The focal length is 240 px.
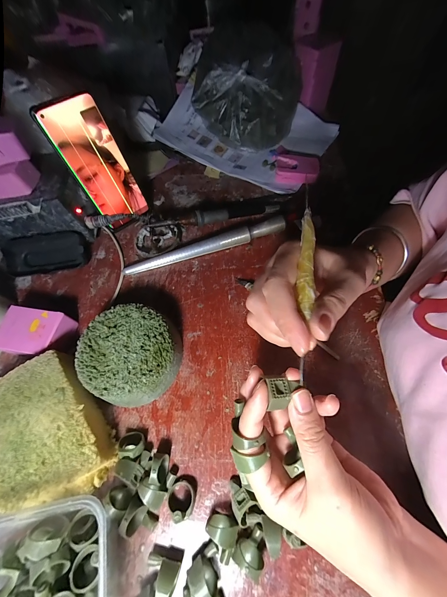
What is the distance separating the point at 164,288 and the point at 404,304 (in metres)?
0.271

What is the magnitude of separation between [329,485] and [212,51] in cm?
52.2

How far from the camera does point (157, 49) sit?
0.378 m

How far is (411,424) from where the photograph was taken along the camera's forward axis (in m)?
0.197

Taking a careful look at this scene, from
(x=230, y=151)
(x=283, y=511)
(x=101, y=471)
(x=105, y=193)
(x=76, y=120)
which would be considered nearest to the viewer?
(x=283, y=511)

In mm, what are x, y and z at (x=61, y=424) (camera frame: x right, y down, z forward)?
(-151, 117, 221)

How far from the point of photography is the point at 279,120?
15.84 inches

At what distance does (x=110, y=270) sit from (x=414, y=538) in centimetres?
40.1

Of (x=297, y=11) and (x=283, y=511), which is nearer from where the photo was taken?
(x=283, y=511)

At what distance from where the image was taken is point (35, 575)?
172mm

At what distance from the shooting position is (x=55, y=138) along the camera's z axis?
0.283 m

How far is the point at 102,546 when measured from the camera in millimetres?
168

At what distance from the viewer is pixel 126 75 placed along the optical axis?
0.409 metres

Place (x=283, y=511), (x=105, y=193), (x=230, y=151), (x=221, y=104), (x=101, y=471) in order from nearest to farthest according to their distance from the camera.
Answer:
(x=283, y=511) → (x=101, y=471) → (x=105, y=193) → (x=221, y=104) → (x=230, y=151)

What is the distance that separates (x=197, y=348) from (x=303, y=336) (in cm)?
16.9

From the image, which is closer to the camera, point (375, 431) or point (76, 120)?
point (375, 431)

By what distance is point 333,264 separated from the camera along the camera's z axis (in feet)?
0.599

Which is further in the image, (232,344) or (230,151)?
(230,151)

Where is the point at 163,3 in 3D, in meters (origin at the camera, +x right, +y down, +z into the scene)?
(-0.088, -0.434, 0.349)

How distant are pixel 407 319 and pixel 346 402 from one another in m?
0.107

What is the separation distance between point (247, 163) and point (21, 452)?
0.498 metres

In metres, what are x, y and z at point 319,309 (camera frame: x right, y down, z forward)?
(0.060, 0.007, 0.149)

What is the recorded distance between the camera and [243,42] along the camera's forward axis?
0.364 m
